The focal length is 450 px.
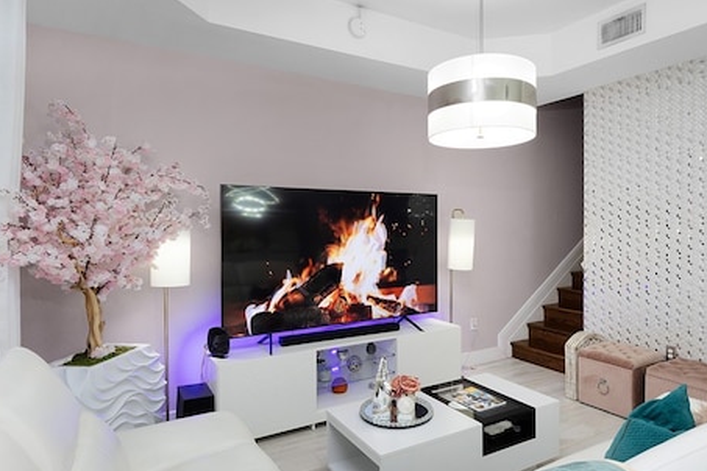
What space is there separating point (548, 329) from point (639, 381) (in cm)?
132

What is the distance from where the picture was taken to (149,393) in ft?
8.16

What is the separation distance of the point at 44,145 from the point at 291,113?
1.52 m

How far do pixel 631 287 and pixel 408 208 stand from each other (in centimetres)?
189

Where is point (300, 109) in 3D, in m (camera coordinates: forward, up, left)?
(3.42, 0.94, 0.39)

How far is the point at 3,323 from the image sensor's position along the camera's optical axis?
6.67 feet

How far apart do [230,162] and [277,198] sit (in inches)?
16.8

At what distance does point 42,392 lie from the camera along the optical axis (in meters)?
1.42

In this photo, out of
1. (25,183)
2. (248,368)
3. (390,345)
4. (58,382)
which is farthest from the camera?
(390,345)

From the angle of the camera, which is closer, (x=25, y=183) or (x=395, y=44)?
(x=25, y=183)

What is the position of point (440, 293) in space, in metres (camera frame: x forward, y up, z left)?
(4.07, -0.53, -0.80)

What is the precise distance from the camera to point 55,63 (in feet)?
8.99

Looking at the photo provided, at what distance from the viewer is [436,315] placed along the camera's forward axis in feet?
13.2

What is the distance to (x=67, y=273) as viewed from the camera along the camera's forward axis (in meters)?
2.22

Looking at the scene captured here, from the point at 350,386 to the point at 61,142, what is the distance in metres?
2.41

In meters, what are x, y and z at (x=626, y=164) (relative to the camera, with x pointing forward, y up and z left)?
(3.50, 0.57, -2.20)

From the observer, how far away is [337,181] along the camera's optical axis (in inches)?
141

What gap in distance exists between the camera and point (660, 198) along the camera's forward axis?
326 centimetres

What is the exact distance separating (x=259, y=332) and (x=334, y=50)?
191 cm

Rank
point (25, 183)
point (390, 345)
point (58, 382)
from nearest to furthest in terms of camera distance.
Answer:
point (58, 382), point (25, 183), point (390, 345)

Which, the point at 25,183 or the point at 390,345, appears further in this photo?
the point at 390,345

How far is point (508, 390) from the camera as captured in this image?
8.29 ft

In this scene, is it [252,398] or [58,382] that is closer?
[58,382]
